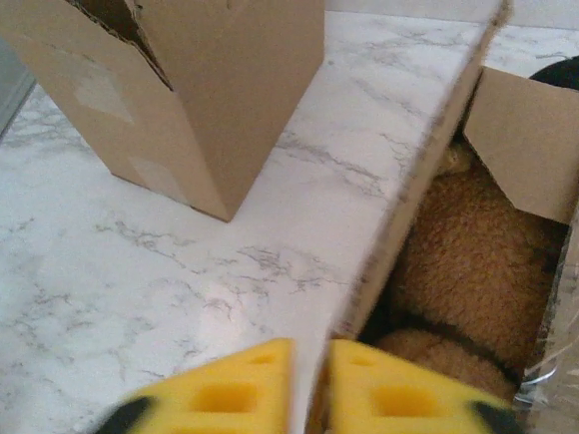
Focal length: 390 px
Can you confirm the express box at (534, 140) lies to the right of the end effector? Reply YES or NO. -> YES
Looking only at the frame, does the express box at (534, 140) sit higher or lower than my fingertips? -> higher
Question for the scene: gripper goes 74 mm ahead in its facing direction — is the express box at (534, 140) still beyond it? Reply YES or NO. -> YES
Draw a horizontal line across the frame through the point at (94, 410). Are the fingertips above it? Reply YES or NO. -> YES
